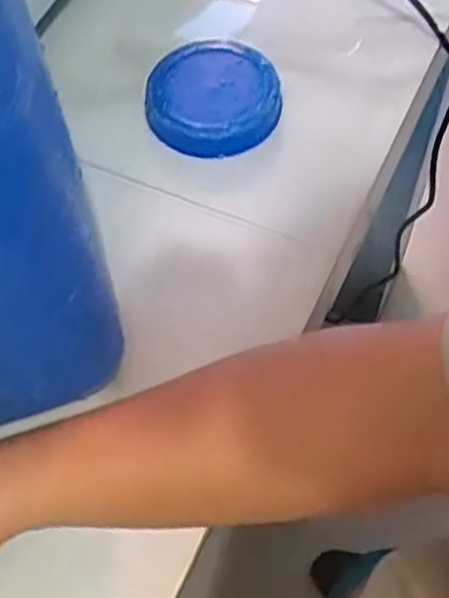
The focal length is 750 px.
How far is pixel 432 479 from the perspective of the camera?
36.2 cm

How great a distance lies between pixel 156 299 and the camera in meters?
0.621

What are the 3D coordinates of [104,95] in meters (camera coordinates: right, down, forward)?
(-0.116, -0.196, 0.720)

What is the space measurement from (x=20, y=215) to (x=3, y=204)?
17 millimetres

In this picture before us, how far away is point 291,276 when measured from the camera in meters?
0.623

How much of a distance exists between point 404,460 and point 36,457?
17.6 centimetres

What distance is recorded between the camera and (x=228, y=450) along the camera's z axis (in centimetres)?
36.4

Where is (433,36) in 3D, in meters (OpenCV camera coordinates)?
(0.192, -0.243, 0.703)

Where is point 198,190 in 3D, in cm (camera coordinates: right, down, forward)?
(-2.9, -11.8, 81.6)

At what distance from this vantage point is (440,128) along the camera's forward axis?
785 millimetres

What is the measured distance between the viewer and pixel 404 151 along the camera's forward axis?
0.807m

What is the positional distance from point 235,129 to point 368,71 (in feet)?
0.505

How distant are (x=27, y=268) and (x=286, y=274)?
276 millimetres

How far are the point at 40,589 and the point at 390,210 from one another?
1.878 ft

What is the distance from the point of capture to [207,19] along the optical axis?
879 millimetres

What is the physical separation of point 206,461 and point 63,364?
0.158m

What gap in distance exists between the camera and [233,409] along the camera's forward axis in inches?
14.50

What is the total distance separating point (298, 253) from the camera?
62.3 centimetres
